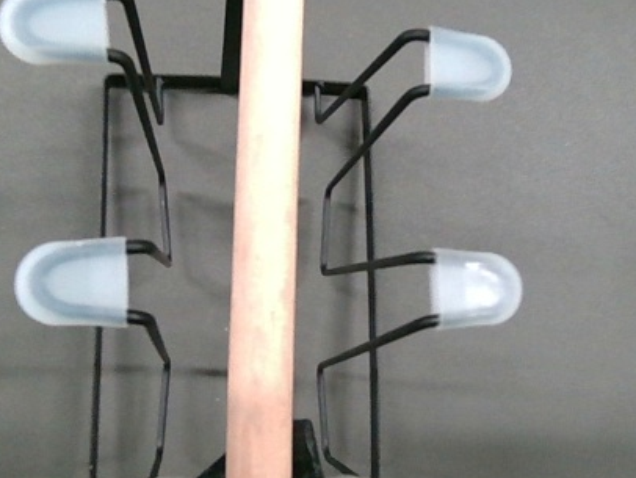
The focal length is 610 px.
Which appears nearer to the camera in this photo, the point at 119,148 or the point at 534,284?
the point at 119,148

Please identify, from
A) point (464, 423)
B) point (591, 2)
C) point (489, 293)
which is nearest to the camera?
point (489, 293)

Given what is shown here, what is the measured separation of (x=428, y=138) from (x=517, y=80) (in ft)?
0.210

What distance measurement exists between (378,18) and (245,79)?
221 millimetres

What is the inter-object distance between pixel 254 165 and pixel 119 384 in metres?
0.209

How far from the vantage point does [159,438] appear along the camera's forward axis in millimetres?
298

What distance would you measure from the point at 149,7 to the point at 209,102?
0.183ft

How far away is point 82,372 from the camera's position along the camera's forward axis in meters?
0.294

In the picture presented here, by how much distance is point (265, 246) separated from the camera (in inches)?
5.05

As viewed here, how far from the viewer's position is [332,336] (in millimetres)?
318

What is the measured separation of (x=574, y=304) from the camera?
345 mm

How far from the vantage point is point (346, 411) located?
318 millimetres

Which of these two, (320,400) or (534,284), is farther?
(534,284)

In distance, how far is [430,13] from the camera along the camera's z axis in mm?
334

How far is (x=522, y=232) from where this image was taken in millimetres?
340

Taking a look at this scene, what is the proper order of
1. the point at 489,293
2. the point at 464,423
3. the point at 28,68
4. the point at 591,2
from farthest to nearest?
the point at 591,2
the point at 464,423
the point at 28,68
the point at 489,293

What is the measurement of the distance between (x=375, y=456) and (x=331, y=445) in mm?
25

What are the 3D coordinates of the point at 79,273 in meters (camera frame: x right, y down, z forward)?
(-0.045, 0.007, 0.114)

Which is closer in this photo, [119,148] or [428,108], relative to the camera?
[119,148]

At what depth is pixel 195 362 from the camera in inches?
12.03

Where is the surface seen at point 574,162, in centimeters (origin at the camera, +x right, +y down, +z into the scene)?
(14.7, -4.4, 34.8)

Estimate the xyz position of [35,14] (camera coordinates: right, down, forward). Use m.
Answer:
(-0.052, -0.041, 0.113)

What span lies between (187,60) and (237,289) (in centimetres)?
21.2
